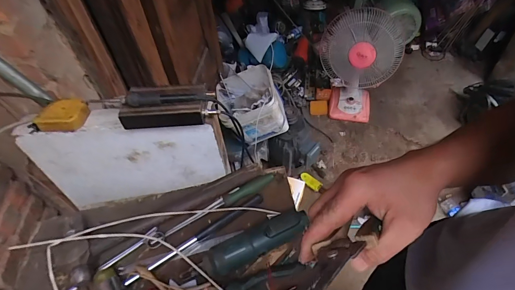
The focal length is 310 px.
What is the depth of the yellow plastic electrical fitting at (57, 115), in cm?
57.5
